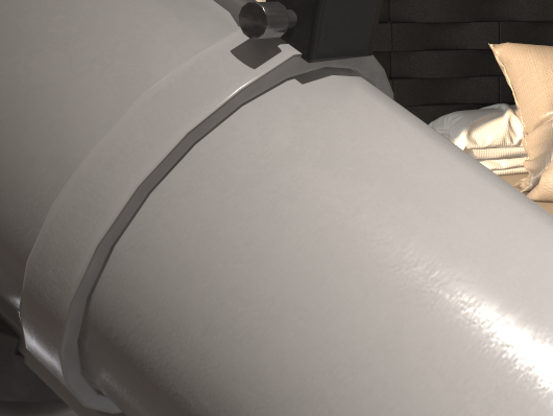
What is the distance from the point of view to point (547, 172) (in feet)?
8.15

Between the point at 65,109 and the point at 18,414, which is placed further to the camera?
the point at 18,414

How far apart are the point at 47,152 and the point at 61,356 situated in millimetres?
42

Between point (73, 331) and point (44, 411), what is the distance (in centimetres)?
10

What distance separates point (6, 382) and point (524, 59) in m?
2.75

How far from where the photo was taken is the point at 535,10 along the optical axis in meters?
3.27

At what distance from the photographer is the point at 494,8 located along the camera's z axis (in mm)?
3300

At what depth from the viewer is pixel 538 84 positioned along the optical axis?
2.76 m

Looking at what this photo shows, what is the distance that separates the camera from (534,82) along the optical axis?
278 centimetres

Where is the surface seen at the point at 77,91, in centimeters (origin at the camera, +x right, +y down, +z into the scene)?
(-4, -2, 20)

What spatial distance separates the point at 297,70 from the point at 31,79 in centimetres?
5

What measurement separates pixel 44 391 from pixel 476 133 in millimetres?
2767

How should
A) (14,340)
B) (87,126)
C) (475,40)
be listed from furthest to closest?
(475,40) > (14,340) > (87,126)

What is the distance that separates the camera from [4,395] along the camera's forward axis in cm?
27

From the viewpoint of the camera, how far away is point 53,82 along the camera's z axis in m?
0.20

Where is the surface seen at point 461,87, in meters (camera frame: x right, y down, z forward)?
(0.68, -0.45, 3.34)

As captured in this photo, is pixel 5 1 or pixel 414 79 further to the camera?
pixel 414 79

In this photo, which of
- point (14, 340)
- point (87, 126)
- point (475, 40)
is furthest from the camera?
point (475, 40)

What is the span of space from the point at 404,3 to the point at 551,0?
545mm

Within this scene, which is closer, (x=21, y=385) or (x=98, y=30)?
(x=98, y=30)

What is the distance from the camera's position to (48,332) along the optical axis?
20 centimetres

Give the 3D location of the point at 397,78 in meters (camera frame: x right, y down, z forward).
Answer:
(0.44, -0.47, 3.33)

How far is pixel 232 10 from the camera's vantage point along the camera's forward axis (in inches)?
8.5
